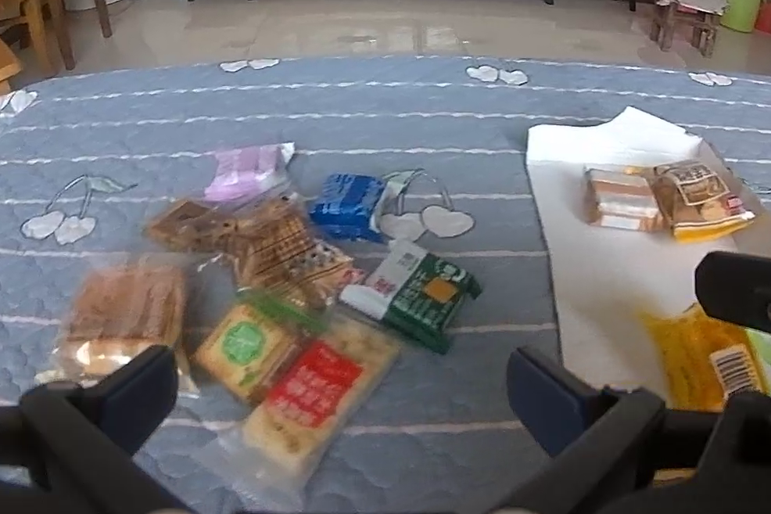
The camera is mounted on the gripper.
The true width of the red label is 27 millimetres.
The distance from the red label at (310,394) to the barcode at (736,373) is 198 millimetres.
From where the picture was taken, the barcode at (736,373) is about 220 millimetres away.
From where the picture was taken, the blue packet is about 356 millimetres away.
